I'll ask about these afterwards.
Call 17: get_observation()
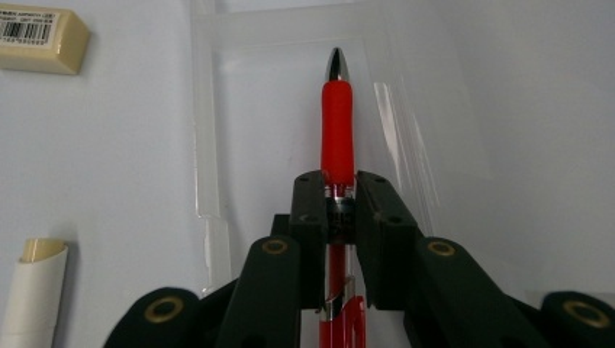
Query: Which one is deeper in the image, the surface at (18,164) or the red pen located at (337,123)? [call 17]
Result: the surface at (18,164)
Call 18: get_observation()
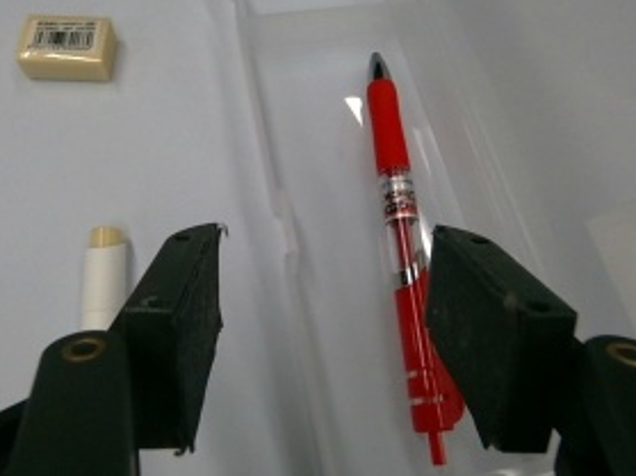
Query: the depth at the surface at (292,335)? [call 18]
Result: 16.2 cm
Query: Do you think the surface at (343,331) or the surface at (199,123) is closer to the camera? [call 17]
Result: the surface at (343,331)
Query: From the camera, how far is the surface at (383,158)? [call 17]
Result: 12.4 cm
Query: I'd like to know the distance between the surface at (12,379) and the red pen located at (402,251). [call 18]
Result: 13.0 cm
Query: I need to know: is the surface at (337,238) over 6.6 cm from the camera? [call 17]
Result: yes
